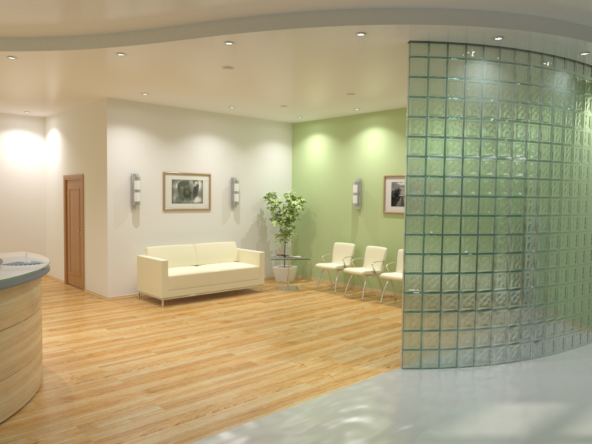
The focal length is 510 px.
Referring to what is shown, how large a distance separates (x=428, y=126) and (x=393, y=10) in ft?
3.91

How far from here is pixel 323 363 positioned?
216 inches

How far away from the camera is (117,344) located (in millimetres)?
6054

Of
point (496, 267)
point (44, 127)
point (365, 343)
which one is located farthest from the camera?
point (44, 127)

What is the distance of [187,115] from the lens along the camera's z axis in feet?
30.8

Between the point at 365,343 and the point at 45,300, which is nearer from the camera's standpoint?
the point at 365,343

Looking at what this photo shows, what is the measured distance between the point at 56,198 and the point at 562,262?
29.8 feet

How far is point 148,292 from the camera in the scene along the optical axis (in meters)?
8.39

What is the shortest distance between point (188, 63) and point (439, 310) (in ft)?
13.3

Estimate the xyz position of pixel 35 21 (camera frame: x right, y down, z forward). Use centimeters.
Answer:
(-262, -201, 515)

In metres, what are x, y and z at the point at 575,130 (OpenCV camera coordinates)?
(3.21, -1.05, 5.90)

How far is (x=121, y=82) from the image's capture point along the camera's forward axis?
727cm

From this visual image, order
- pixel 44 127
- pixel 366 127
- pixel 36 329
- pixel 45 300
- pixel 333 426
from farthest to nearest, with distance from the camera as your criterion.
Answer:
pixel 44 127 > pixel 366 127 > pixel 45 300 > pixel 36 329 > pixel 333 426

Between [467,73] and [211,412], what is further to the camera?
[467,73]

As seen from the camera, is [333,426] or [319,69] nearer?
[333,426]

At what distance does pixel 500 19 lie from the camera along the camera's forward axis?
472 cm

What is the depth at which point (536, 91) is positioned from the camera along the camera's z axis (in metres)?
5.53

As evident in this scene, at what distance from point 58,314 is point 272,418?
473 centimetres

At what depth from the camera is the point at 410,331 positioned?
5.31 metres

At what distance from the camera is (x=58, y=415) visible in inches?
162

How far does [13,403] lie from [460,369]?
4.17 m

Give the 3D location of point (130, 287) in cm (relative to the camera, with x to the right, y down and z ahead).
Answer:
(-284, 112, 882)

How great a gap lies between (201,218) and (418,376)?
5.73m
